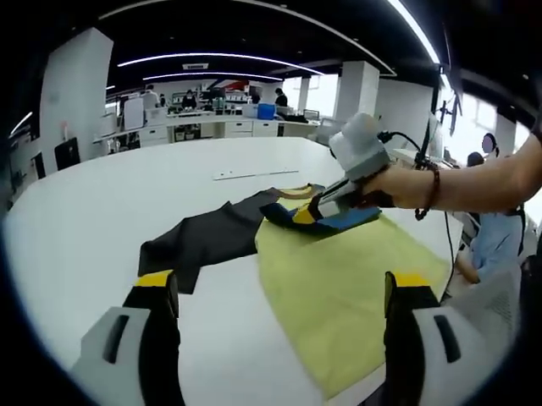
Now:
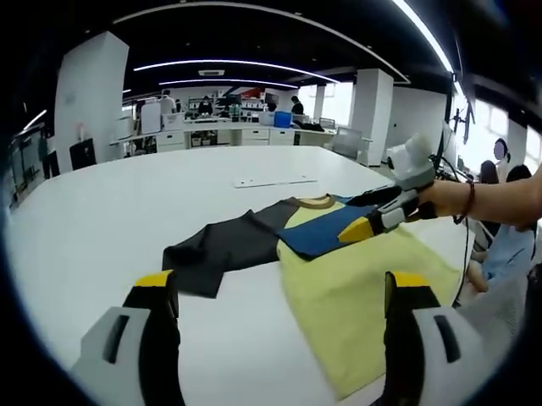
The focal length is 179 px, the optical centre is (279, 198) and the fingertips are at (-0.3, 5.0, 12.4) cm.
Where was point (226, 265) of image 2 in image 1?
[203, 259]
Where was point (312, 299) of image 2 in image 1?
[292, 293]
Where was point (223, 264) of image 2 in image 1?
[199, 258]
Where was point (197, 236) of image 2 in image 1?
[174, 230]
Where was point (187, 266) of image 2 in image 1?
[163, 262]
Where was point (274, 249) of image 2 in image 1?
[252, 242]
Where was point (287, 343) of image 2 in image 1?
[266, 340]
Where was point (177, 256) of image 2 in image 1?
[153, 252]
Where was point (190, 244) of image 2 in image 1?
[167, 238]
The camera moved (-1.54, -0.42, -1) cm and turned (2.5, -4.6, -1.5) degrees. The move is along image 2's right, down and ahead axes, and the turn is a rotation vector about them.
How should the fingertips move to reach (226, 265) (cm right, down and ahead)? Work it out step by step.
In image 1: (203, 259)
Lens distortion: too large to triangulate
Estimated depth ≈ 25.7 cm
Right of the camera ≈ -8.2 cm
Down from the camera ≈ 10.4 cm
Offset = (right, down, depth) - fingertips = (-8.2, 10.4, 25.7) - (-0.3, 5.0, 12.4) = (-7.9, 5.4, 13.3) cm
Is that point where the fingertips would close? no
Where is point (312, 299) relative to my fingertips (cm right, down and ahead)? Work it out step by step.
In image 1: (292, 293)
Lens distortion: too large to triangulate
Estimated depth ≈ 21.6 cm
Right of the camera ≈ 4.7 cm
Down from the camera ≈ 14.0 cm
Offset = (right, down, depth) - fingertips = (4.7, 14.0, 21.6) - (-0.3, 5.0, 12.4) = (5.0, 9.0, 9.2) cm
Is that point where the fingertips would close? no
